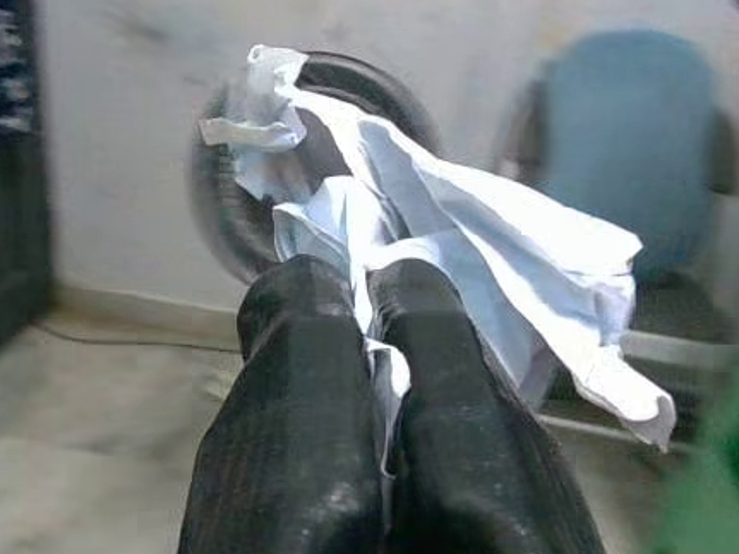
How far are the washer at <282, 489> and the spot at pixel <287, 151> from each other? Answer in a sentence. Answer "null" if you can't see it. null
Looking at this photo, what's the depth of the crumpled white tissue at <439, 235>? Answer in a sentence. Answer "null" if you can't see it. From where the picture was taken, the crumpled white tissue at <439, 235> is about 11.7 cm away.
